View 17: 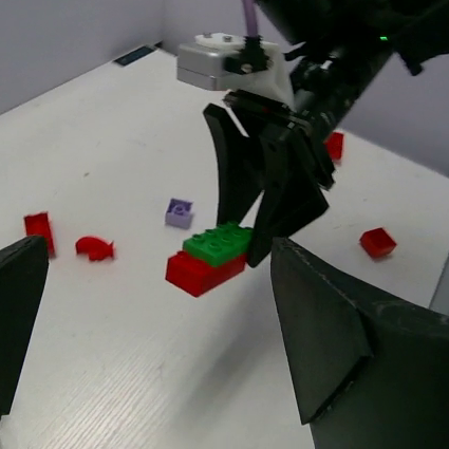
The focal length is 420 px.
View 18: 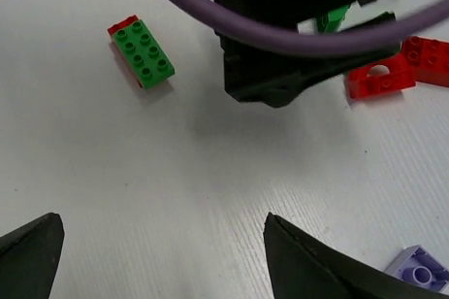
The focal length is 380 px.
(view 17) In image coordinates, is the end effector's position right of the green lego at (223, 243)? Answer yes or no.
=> No.
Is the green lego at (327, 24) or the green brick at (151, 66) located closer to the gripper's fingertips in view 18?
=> The green brick.
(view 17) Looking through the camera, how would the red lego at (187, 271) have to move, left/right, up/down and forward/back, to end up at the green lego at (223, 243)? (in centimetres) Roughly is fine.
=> Right 3 cm, up 2 cm and forward 2 cm.
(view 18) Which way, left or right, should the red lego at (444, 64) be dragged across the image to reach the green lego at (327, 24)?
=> Left.
